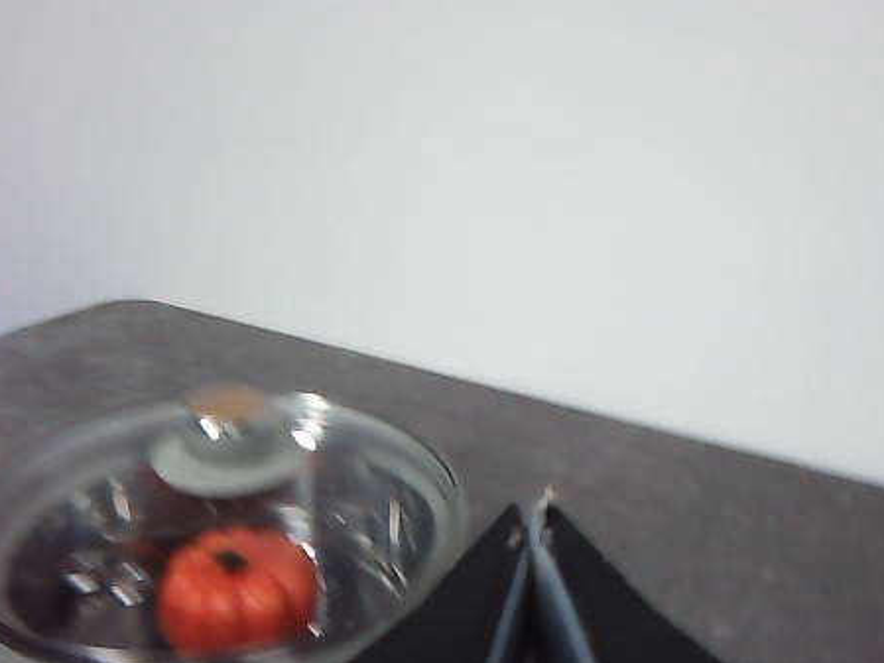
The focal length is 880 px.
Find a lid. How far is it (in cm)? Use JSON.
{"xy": [75, 534], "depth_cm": 49.6}
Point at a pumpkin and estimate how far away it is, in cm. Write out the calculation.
Pixel: (237, 589)
Edge pixels: (158, 591), (315, 591)
Apparent size = 315 - 158 = 157 px
Real size ≈ 7.8 cm
Depth = focal length · real size / apparent size = 880 · 7.8 / 157 = 43.7 cm
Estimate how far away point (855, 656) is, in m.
0.596
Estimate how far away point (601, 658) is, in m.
0.086
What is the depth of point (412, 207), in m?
0.926
